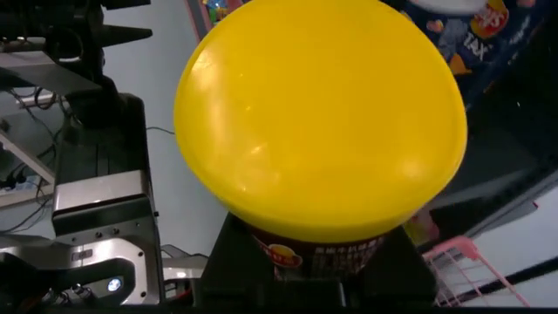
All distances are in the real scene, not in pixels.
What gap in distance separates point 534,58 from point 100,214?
641 mm

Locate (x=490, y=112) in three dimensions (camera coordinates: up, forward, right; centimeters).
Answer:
(6.3, 41.3, 30.8)

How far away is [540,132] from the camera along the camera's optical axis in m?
0.366

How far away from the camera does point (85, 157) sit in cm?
50.2

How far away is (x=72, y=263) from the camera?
0.399m

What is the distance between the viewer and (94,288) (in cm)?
40.4

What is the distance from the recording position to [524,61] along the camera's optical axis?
358 millimetres

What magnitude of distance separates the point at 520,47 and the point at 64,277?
2.203 ft

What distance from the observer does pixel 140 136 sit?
54.8 cm

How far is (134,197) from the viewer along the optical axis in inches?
18.54

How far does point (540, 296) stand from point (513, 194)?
1.015 metres

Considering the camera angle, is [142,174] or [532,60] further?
[142,174]

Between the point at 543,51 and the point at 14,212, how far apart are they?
5.898ft

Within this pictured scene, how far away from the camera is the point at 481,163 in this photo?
410 millimetres

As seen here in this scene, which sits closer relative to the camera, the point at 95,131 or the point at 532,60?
the point at 532,60

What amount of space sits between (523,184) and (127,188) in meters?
0.611

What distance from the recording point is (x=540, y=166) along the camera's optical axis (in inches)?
14.95

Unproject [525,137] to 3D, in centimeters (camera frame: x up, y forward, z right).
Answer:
(2.6, 38.3, 33.3)

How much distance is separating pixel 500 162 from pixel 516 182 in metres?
0.042

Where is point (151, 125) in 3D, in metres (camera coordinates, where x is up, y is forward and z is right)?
(0.158, 1.445, -0.646)
